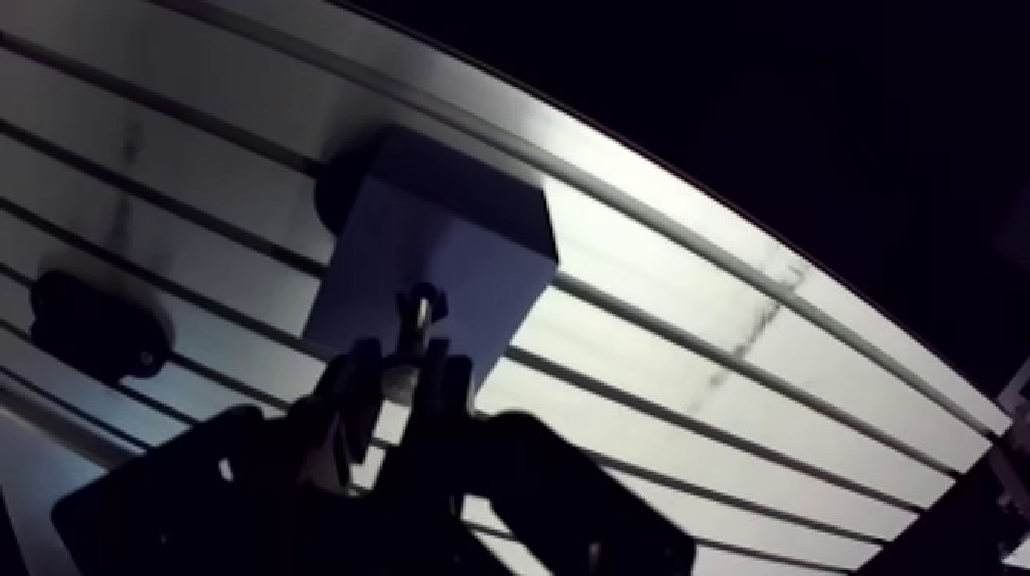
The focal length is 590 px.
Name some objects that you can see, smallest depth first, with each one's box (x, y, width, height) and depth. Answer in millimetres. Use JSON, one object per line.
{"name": "gray metal box", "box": [305, 129, 253, 249], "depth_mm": 195}
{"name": "black plastic part", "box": [314, 133, 69, 103], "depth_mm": 248}
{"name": "black plastic part", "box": [31, 271, 139, 112], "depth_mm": 286}

